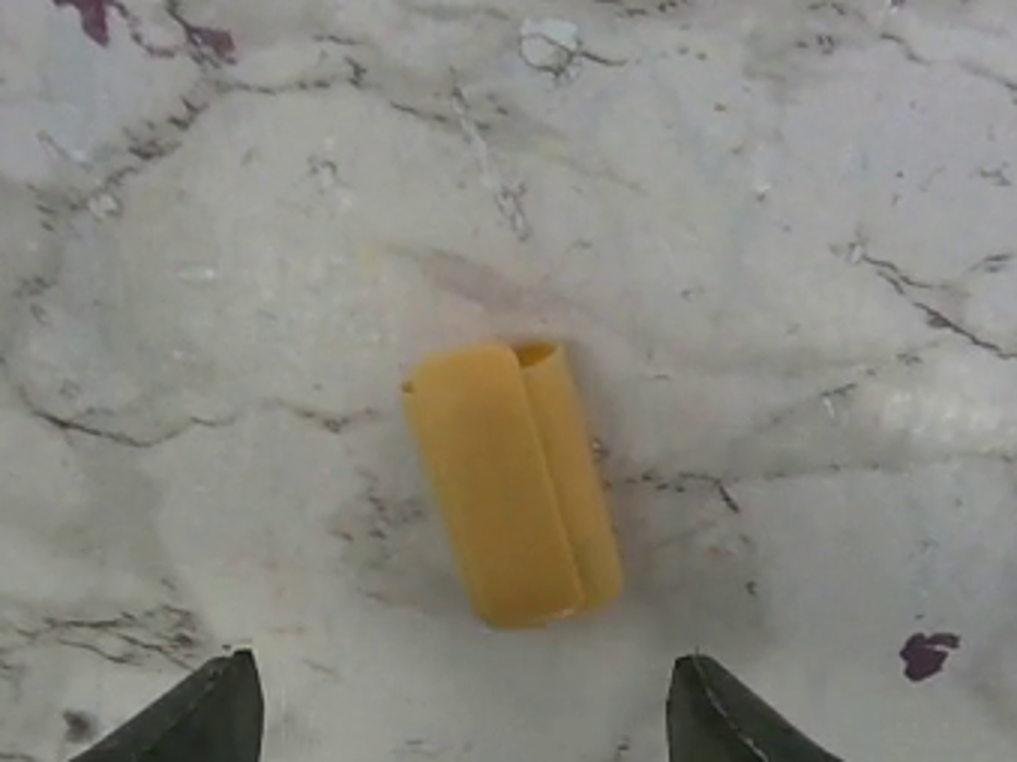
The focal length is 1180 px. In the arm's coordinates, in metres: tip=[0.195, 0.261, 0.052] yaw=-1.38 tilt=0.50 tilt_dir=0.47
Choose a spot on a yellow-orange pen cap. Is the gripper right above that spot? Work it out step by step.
Yellow-orange pen cap: at (493, 412)
Where the gripper would land: (489, 613)
Offset right in the image ≈ 0.002 m
Offset up in the image ≈ 0.030 m
Image right, in the arm's axes = (cos(yaw), sin(yaw)) = (cos(-1.38), sin(-1.38)) = (0.190, -0.982)
Image up, in the arm's axes = (-sin(yaw), cos(yaw)) = (0.982, 0.190)
Move = offset right * image right + offset up * image up = 0.002 * (0.190, -0.982) + 0.030 * (0.982, 0.190) = (0.030, 0.004) m
New position = tip + move = (0.195, 0.261) + (0.030, 0.004) = (0.225, 0.265) m
Length of the move = sqrt(0.030^2 + 0.004^2) = 0.030 m
Lined up (within 0.02 m)? 0.030 >= 0.02, so no
